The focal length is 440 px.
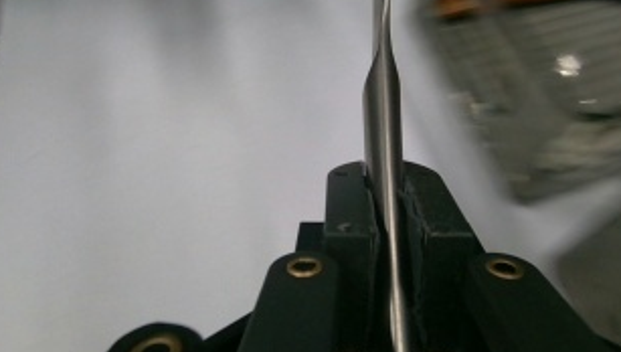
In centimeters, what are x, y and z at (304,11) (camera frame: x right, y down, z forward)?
(-0.4, -11.1, 29.4)

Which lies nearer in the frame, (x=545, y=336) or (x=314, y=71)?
(x=545, y=336)

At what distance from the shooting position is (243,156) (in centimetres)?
24.1

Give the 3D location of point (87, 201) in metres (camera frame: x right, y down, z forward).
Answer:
(-0.116, 0.013, 0.237)

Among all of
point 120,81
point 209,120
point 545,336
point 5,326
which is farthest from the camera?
point 120,81

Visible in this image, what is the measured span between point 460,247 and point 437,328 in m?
0.014

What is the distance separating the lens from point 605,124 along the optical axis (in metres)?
0.148

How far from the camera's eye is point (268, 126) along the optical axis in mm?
250

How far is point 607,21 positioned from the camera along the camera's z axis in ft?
0.870

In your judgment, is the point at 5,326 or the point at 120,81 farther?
the point at 120,81

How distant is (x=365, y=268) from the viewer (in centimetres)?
6.9

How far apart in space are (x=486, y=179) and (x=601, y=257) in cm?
7.4

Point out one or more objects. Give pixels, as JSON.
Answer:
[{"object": "steel handle", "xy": [383, 94]}]

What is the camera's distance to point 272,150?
24.1 cm

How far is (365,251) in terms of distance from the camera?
0.069 meters

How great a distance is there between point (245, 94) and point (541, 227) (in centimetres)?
17.6

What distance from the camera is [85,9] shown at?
313mm

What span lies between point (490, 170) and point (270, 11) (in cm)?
17.9
